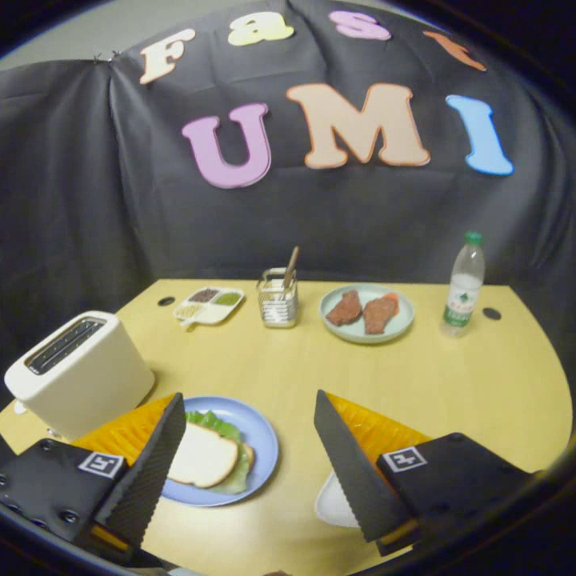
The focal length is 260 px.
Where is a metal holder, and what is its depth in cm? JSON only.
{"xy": [278, 300], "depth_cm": 54.1}
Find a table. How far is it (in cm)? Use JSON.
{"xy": [454, 376], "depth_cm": 33.0}
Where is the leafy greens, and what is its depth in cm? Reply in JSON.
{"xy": [214, 422], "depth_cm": 33.4}
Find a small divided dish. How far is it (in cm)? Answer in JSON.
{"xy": [209, 305], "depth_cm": 68.1}
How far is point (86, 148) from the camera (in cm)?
73.2
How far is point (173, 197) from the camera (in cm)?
87.5
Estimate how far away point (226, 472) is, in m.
0.25
